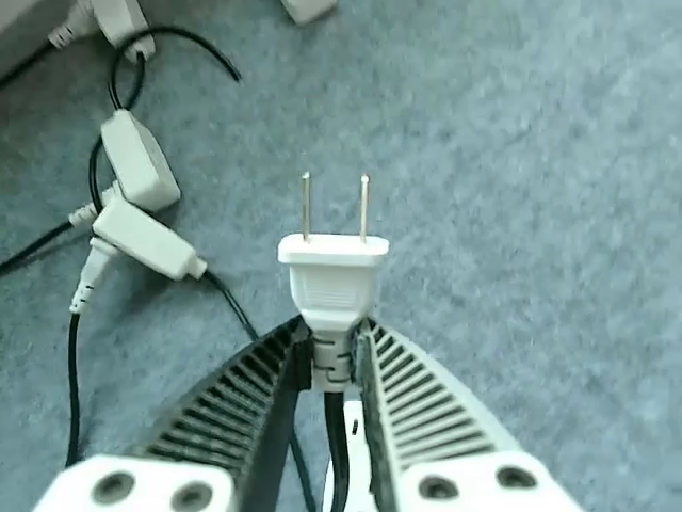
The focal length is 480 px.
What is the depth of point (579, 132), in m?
0.261
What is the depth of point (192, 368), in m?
0.254
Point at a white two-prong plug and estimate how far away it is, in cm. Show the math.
Location: (333, 267)
Edge pixels: (290, 268), (374, 291)
Apparent span = sqrt((374 - 290)**2 + (291 - 268)**2) = 87 px
Actual span ~ 2.2 cm
Distance from the camera = focal length * actual span / apparent span = 480 * 2.2 / 87 = 12.1 cm
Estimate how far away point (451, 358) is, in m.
0.236
